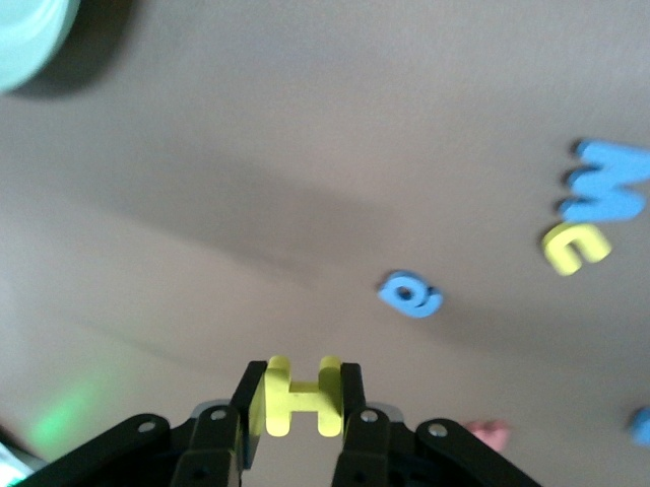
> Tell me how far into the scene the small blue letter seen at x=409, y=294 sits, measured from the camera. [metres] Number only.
0.239
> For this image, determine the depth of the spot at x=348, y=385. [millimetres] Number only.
140
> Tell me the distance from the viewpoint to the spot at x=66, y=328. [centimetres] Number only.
34.3
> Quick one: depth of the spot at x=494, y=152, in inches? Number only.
7.5
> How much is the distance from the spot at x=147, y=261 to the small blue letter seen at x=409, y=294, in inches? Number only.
7.2
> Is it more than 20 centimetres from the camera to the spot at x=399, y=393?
Yes
